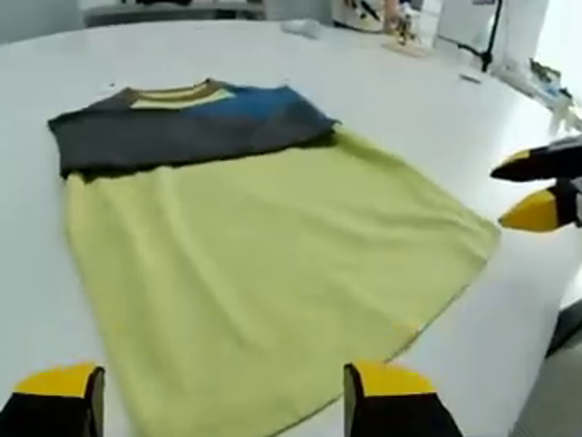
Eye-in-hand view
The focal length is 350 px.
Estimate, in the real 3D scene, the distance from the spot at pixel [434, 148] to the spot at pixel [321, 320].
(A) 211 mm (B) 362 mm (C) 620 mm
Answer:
B
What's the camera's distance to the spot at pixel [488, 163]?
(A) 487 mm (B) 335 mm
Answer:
A
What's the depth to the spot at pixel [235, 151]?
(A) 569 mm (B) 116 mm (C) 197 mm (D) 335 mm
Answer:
D
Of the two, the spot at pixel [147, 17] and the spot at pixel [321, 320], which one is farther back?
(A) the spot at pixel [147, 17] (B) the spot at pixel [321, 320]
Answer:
A
